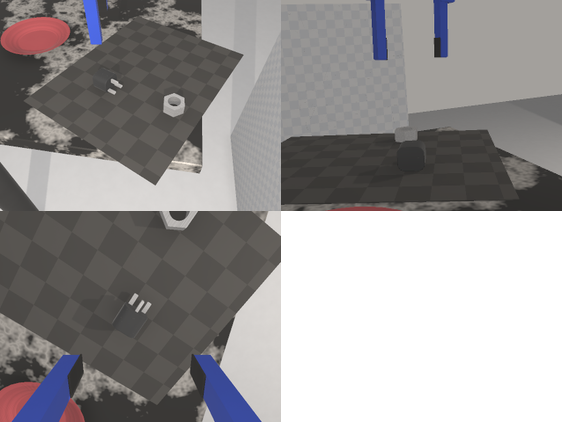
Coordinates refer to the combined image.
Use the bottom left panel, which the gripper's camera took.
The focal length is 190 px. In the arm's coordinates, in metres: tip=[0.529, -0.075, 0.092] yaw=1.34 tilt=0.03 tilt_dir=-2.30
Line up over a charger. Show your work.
Charger: pixel (131, 317)
Spot straight below the gripper: (139, 319)
Gap right in the picture ≈ -0.011 m
Gap up in the picture ≈ 0.003 m
Picture right, in the arm's axes = (cos(yaw), sin(yaw)) = (cos(1.34), sin(1.34)) = (0.229, 0.973)
Picture up, in the arm's axes = (-sin(yaw), cos(yaw)) = (-0.973, 0.229)
Move = gap right × picture right + gap up × picture up = -0.011 × (0.229, 0.973) + 0.003 × (-0.973, 0.229) = (-0.005, -0.010) m
New position = tip + move = (0.529, -0.075) + (-0.005, -0.010) = (0.524, -0.085) m
Distance to move = √((-0.005)² + (-0.010)²) = 0.011 m
Lined up before the move (within 0.02 m)? 0.011 < 0.02, so yes
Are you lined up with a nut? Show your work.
Nut: pixel (178, 224)
Spot straight below the gripper: (139, 319)
Gap right in the picture ≈ 0.046 m
Gap up in the picture ≈ 0.115 m
Picture right, in the arm's axes = (cos(yaw), sin(yaw)) = (cos(1.34), sin(1.34)) = (0.229, 0.973)
Picture up, in the arm's axes = (-sin(yaw), cos(yaw)) = (-0.973, 0.229)
Move = gap right × picture right + gap up × picture up = 0.046 × (0.229, 0.973) + 0.115 × (-0.973, 0.229) = (-0.101, 0.071) m
New position = tip + move = (0.529, -0.075) + (-0.101, 0.071) = (0.428, -0.004) m
Distance to move = √((-0.101)² + 0.071²) = 0.123 m
Lined up (within 0.02 m)? 0.123 ≥ 0.02, so no
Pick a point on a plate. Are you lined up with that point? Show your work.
Plate: pixel (16, 400)
Spot straight below the gripper: (139, 319)
Gap right in the picture ≈ -0.210 m
Gap up in the picture ≈ -0.154 m
Picture right, in the arm's axes = (cos(yaw), sin(yaw)) = (cos(1.34), sin(1.34)) = (0.229, 0.973)
Picture up, in the arm's axes = (-sin(yaw), cos(yaw)) = (-0.973, 0.229)
Move = gap right × picture right + gap up × picture up = -0.210 × (0.229, 0.973) + (-0.154) × (-0.973, 0.229) = (0.102, -0.240) m
New position = tip + move = (0.529, -0.075) + (0.102, -0.240) = (0.631, -0.315) m
Distance to move = √(0.102² + (-0.240)²) = 0.261 m
Lined up (within 0.02 m)? 0.261 ≥ 0.02, so no
